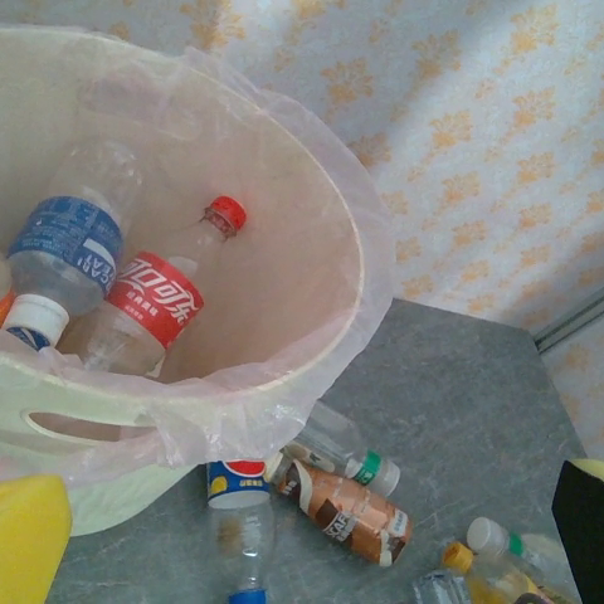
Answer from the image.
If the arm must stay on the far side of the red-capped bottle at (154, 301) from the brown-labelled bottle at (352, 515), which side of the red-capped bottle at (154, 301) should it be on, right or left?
left

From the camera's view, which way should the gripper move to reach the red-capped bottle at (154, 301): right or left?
left

